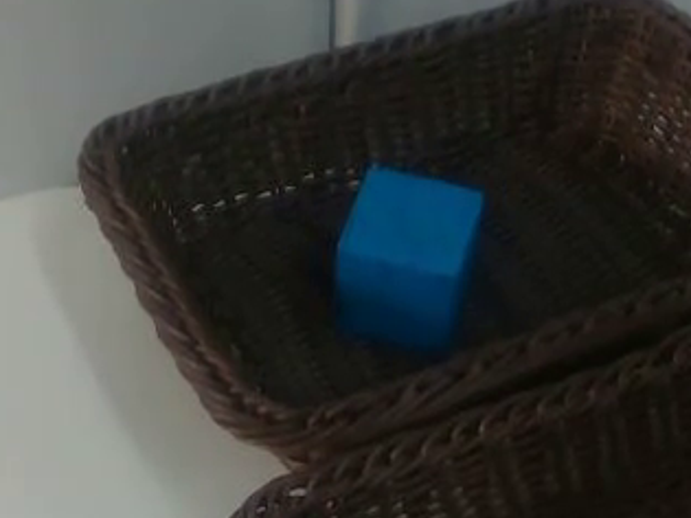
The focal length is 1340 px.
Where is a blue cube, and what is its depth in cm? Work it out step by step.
Pixel: (411, 227)
Opposite edges: (385, 340), (422, 178)
Span in pixels = sqrt((422 - 385)^2 + (340 - 178)^2) = 166 px
Actual span ≈ 6.8 cm
Distance from the camera = focal length * actual span / span in pixels = 1340 * 6.8 / 166 = 54.9 cm
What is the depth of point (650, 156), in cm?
63.7
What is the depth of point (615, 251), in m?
0.61
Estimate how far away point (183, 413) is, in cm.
56.0
